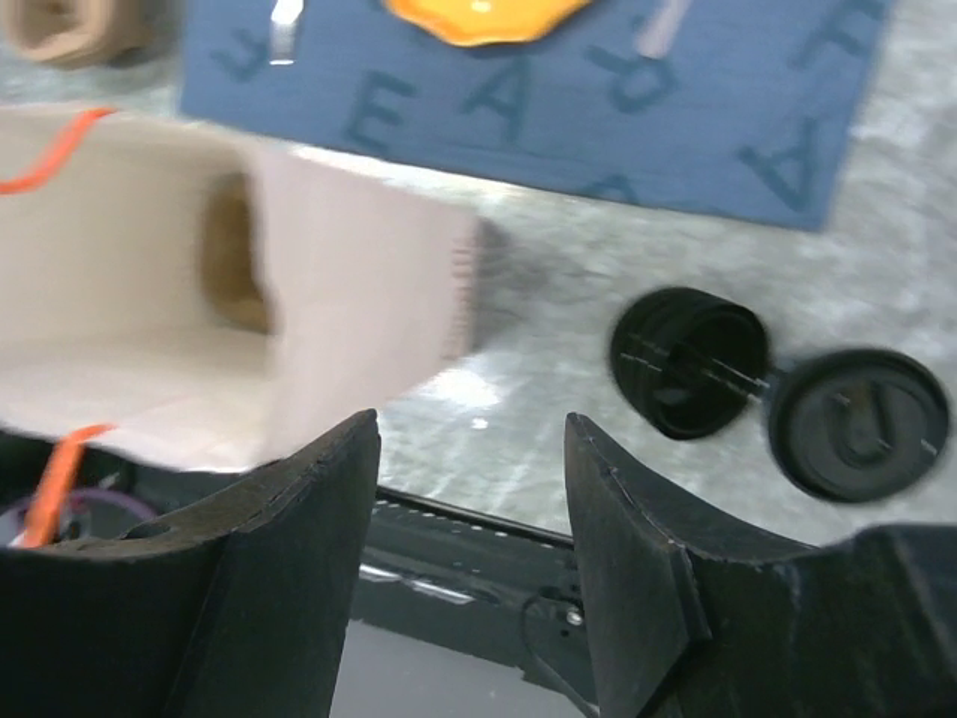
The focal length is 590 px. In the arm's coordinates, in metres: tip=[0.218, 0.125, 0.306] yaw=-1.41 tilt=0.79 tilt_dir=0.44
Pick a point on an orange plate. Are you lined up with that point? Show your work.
Orange plate: at (483, 29)
Going straight down, the gripper lands at: (593, 332)
Error right in the image: about -0.079 m
Error up in the image: about 0.213 m
Image right, in the arm's axes = (cos(yaw), sin(yaw)) = (cos(-1.41), sin(-1.41)) = (0.160, -0.987)
Image up, in the arm's axes = (-sin(yaw), cos(yaw)) = (0.987, 0.160)
Move = error right * image right + error up * image up = -0.079 * (0.160, -0.987) + 0.213 * (0.987, 0.160) = (0.198, 0.112) m
Goal = tip + move = (0.218, 0.125) + (0.198, 0.112) = (0.416, 0.237) m
Length of the move = sqrt(0.198^2 + 0.112^2) = 0.227 m
Lined up (within 0.02 m)? 0.227 >= 0.02, so no
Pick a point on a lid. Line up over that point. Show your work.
Lid: at (859, 418)
Going straight down, the gripper lands at: (593, 332)
Error right in the image: about 0.149 m
Error up in the image: about -0.033 m
Image right, in the arm's axes = (cos(yaw), sin(yaw)) = (cos(-1.41), sin(-1.41)) = (0.160, -0.987)
Image up, in the arm's axes = (-sin(yaw), cos(yaw)) = (0.987, 0.160)
Move = error right * image right + error up * image up = 0.149 * (0.160, -0.987) + (-0.033) * (0.987, 0.160) = (-0.009, -0.152) m
Goal = tip + move = (0.218, 0.125) + (-0.009, -0.152) = (0.209, -0.027) m
Length of the move = sqrt((-0.009)^2 + (-0.152)^2) = 0.152 m
Lined up before the move (within 0.02 m)? 0.152 >= 0.02, so no
